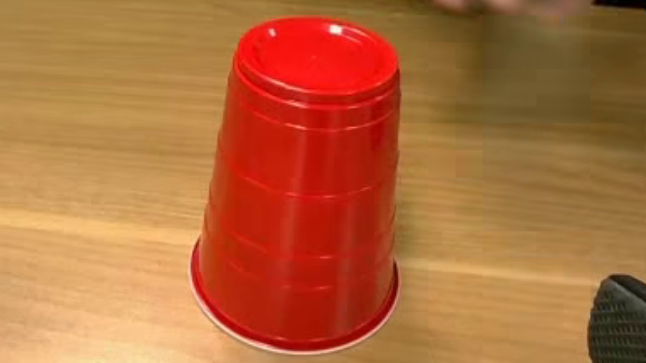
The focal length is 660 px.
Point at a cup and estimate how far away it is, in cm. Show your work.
Pixel: (294, 272)
Edge pixels: (293, 351), (296, 17)
Apparent span = sqrt((296 - 293)**2 + (351 - 17)**2) = 334 px
Real span ~ 13.2 cm
Depth = focal length * real span / apparent span = 660 * 13.2 / 334 = 26.1 cm
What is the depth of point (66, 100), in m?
0.414
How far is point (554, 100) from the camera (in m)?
0.453
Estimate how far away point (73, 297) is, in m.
0.283
